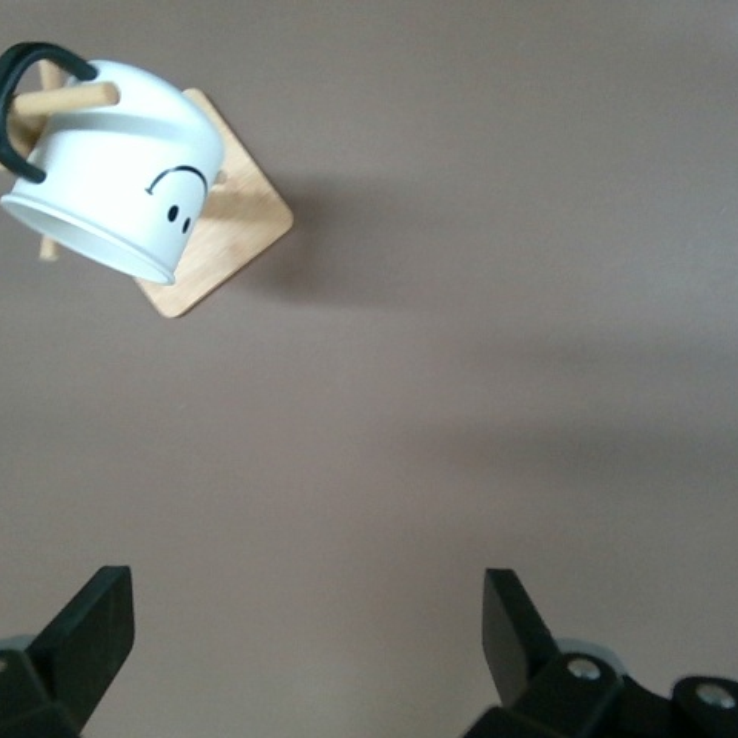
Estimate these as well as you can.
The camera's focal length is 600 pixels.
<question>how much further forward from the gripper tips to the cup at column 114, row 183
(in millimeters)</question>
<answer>130 millimeters from the fingertips.</answer>
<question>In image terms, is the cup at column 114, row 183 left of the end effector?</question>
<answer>Yes</answer>
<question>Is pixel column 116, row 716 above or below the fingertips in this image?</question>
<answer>Pixel column 116, row 716 appears below the fingertips in the image.</answer>
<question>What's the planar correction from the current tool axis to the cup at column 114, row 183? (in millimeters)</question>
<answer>Shift 100 millimeters to the left and 142 millimeters up.</answer>
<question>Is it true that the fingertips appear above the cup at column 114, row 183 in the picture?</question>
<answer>No.</answer>
